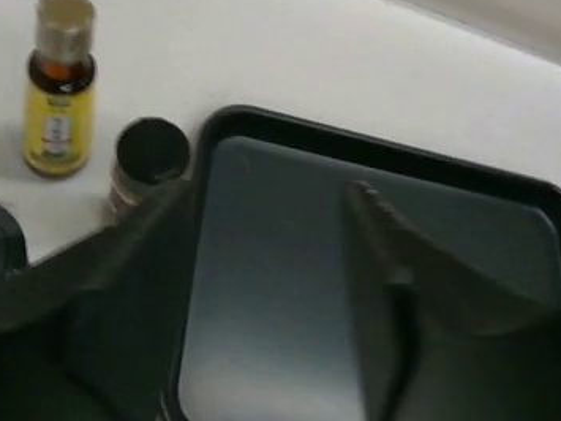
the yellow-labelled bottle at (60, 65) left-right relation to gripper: Left.
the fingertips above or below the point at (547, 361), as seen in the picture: Above.
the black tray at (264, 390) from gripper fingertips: 283 millimetres.
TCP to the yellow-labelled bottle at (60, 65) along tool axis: 145 millimetres.
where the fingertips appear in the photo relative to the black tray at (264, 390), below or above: Above.
